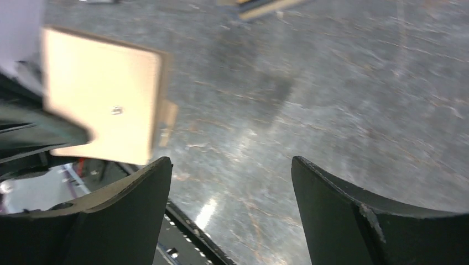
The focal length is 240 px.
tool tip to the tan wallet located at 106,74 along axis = 0.056 m
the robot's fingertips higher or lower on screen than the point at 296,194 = higher
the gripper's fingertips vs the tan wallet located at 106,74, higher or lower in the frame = lower
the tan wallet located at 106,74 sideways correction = left 0.088 m
